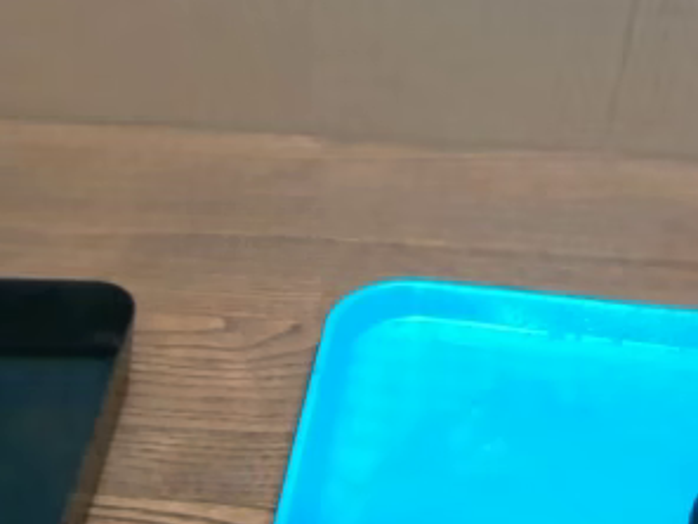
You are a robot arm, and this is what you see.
Operator: Compare the depth of the spot at x=541, y=371 and the spot at x=239, y=459. Which is farther?
Robot: the spot at x=541, y=371
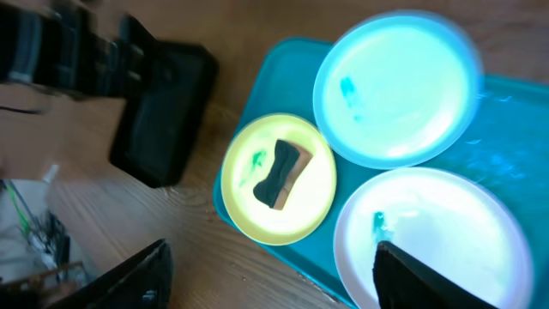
Operator: Compare the depth of the spot at x=411, y=108 and the spot at x=287, y=69. Which is farther?
Robot: the spot at x=287, y=69
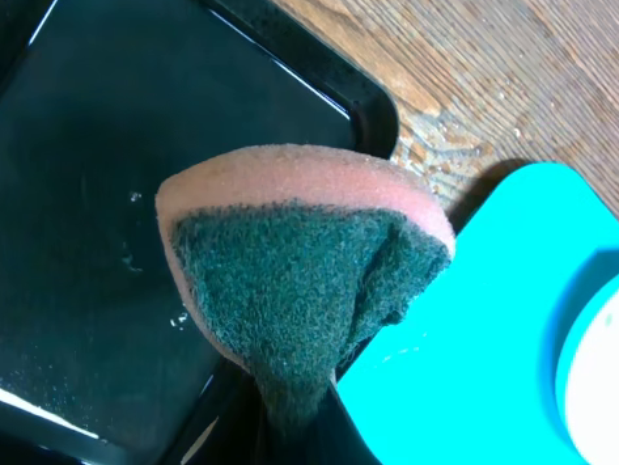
Operator: Compare the depth of the spot at x=440, y=359 and the spot at x=295, y=93. Which is farther?
Robot: the spot at x=440, y=359
